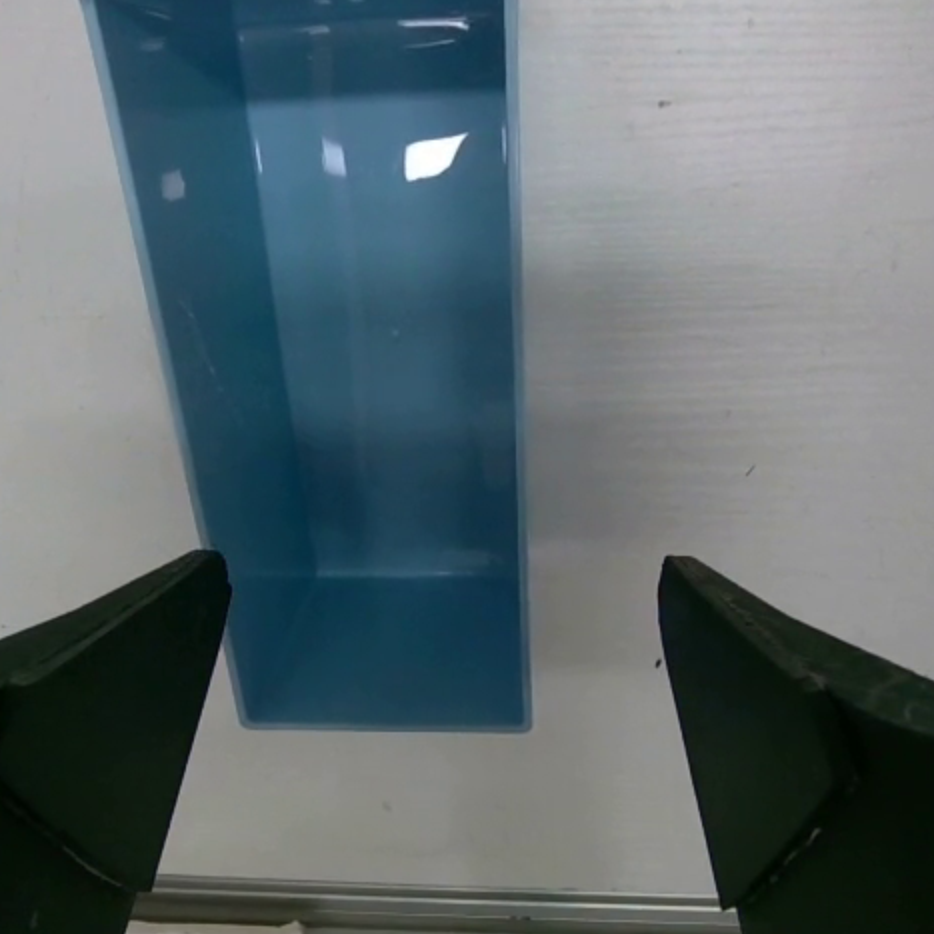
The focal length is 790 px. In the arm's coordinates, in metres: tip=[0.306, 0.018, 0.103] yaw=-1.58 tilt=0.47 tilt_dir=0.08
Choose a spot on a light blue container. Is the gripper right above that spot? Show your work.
Light blue container: pixel (345, 297)
Going straight down, the gripper lands at: (465, 415)
Error right in the image ≈ -0.033 m
Error up in the image ≈ 0.036 m
Image right, in the arm's axes = (cos(yaw), sin(yaw)) = (cos(-1.58), sin(-1.58)) = (-0.009, -1.000)
Image up, in the arm's axes = (-sin(yaw), cos(yaw)) = (1.000, -0.009)
Move = error right × image right + error up × image up = -0.033 × (-0.009, -1.000) + 0.036 × (1.000, -0.009) = (0.036, 0.033) m
Target = tip + move = (0.306, 0.018) + (0.036, 0.033) = (0.342, 0.051) m
Distance to move = √(0.036² + 0.033²) = 0.049 m
Lined up (within 0.02 m)? 0.049 ≥ 0.02, so no
